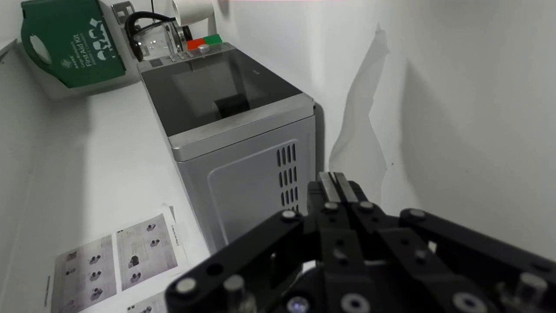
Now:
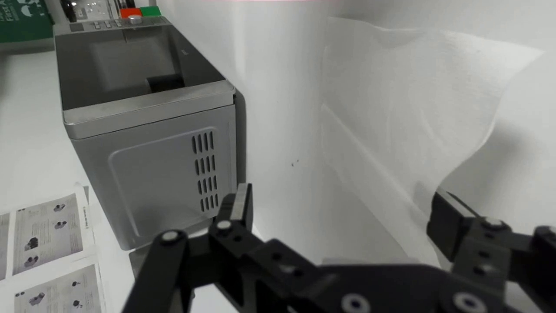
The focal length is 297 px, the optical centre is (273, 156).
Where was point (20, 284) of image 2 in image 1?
[130, 299]
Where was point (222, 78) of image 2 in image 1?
[299, 91]
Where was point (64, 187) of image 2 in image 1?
[152, 208]
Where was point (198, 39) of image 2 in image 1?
[266, 59]
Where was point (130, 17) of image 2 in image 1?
[200, 47]
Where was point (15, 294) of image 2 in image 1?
[127, 308]
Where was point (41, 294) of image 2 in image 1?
[149, 308]
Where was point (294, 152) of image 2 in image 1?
[387, 156]
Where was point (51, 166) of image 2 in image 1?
[138, 190]
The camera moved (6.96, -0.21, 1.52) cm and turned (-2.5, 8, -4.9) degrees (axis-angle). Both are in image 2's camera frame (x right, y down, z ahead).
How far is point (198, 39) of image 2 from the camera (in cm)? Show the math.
Same point in image 1: (266, 59)
Lens distortion: small
With the camera's turn undone = (266, 59) rotated by (2.5, -8, 4.9) degrees = (233, 41)
Shift in x = 233 - 198 = 35 px
Pixels from centre = 233 - 273 = -40 px
Depth = (focal length * move right - pixels from centre * move ahead) / shift = (297 * 6.96 - (-40) * 1.52) / 35 = (2067.12 - (-60.8)) / 35 = 2127.92 / 35 = 60.8 cm
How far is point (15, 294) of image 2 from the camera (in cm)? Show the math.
Same point in image 1: (127, 308)
Lens distortion: small
With the camera's turn undone = (127, 308) rotated by (2.5, -8, 4.9) degrees = (62, 289)
Shift in x = 62 - 15 = 47 px
Pixels from centre = 62 - 273 = -211 px
Depth = (focal length * move right - pixels from centre * move ahead) / shift = (297 * 6.96 - (-211) * 1.52) / 47 = (2067.12 - (-320.72)) / 47 = 2387.84 / 47 = 50.8 cm
